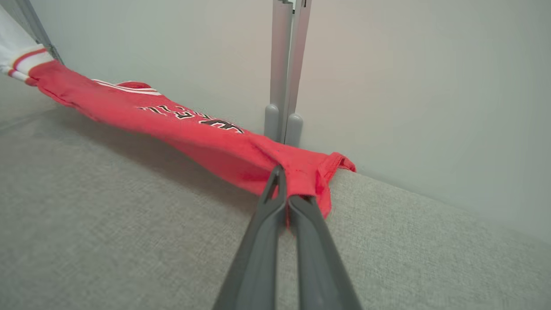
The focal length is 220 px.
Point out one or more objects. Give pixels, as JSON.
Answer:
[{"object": "jersey", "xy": [208, 141]}, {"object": "metal post", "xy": [285, 60]}]

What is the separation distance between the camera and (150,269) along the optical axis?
15.7cm

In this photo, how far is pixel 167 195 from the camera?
0.207 meters

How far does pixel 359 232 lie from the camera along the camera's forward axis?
0.667 feet

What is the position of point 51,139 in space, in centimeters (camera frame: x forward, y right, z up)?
(24.6, -25.6, 1.7)

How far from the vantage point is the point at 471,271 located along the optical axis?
7.31 inches

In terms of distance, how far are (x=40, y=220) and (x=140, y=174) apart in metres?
0.082

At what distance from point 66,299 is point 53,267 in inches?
1.10

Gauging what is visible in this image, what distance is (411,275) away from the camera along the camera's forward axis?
17.7cm

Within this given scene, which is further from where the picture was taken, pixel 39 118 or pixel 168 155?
pixel 39 118

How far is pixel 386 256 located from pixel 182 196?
190 mm

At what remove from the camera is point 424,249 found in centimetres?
19.8

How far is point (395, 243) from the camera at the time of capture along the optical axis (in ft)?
0.653

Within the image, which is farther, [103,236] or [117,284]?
[103,236]

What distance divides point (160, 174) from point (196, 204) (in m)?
0.056

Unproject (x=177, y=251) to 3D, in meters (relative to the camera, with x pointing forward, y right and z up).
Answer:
(0.169, -0.075, -0.074)

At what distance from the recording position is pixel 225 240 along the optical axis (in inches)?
7.09
